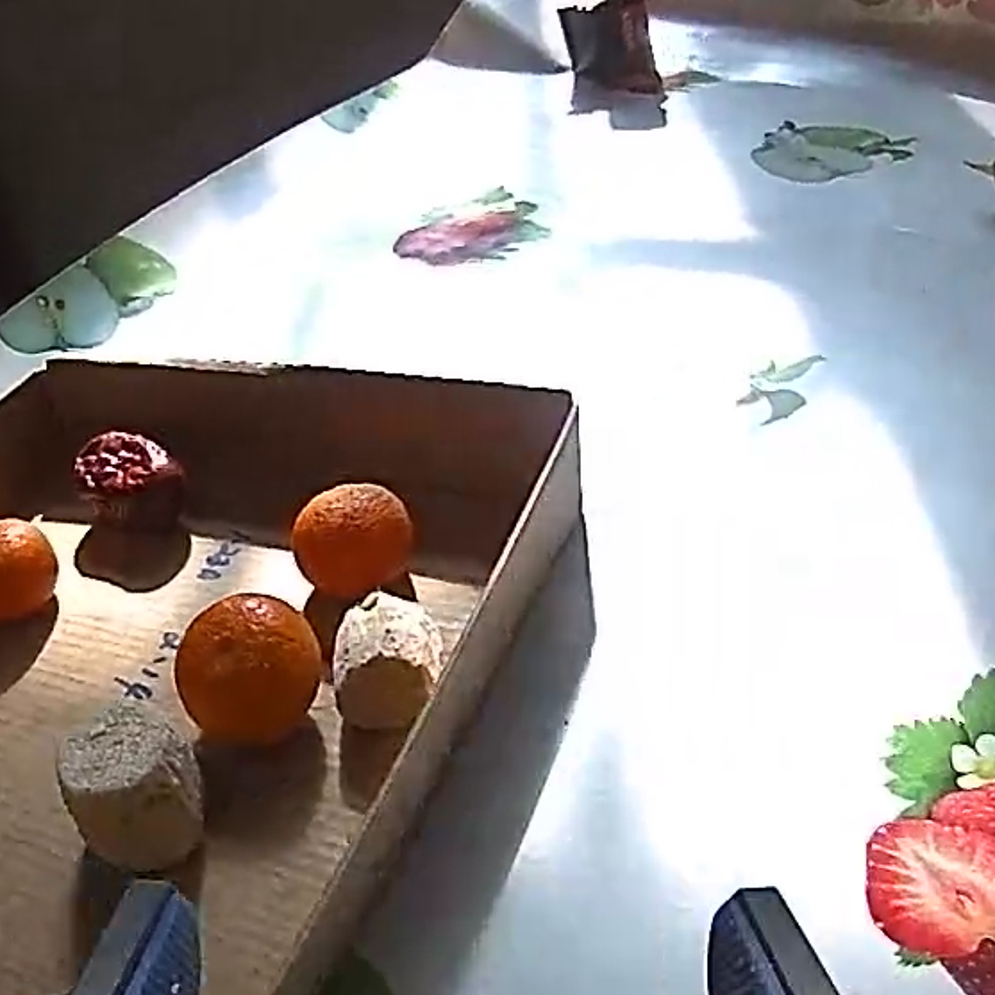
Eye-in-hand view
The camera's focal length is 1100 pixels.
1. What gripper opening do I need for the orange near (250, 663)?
3.4 cm
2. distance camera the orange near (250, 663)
24.8 cm
